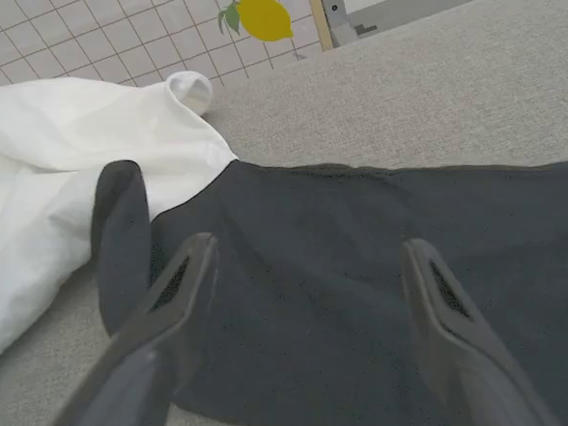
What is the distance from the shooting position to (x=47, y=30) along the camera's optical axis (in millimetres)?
777

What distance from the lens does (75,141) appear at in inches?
11.60

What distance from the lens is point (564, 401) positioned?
152 millimetres

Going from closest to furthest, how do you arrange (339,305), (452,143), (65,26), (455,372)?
(455,372), (339,305), (452,143), (65,26)

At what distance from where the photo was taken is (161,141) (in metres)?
0.290

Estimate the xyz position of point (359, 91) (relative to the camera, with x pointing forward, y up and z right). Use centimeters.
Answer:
(29.8, 7.6, 4.8)

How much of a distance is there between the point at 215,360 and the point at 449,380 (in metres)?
0.131

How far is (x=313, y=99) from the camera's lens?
30.8 centimetres

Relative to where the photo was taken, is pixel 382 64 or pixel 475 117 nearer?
pixel 475 117

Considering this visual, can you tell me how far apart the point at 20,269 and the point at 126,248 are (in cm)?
5.5

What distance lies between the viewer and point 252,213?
0.241 meters

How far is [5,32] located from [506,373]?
0.911 m

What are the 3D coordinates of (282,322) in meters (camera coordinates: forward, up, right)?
(0.195, -0.044, -0.001)

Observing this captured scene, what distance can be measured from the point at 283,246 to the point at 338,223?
28mm

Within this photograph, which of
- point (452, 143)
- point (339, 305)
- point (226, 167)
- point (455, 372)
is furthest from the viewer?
point (226, 167)

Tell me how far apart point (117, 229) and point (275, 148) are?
0.100m

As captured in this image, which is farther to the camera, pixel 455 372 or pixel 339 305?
pixel 339 305

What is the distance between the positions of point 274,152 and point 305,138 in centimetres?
2.0

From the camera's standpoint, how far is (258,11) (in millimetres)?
787

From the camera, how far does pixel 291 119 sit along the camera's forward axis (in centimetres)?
29.8

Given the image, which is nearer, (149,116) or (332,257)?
(332,257)

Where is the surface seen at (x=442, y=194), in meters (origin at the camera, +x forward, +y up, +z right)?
(0.216, 0.008, 0.072)

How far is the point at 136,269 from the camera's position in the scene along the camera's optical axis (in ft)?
0.741
